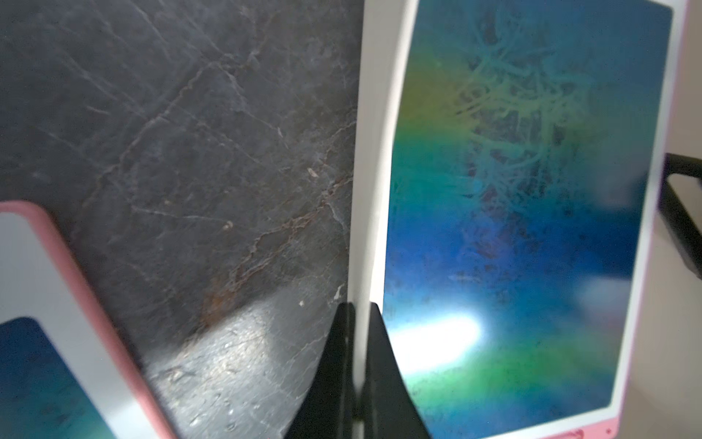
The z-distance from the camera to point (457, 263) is 120 mm.
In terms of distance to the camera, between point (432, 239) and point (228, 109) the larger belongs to point (432, 239).
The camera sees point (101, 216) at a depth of 79 mm.
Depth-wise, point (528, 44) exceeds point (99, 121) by 29 mm.
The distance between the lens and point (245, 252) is 102 mm.
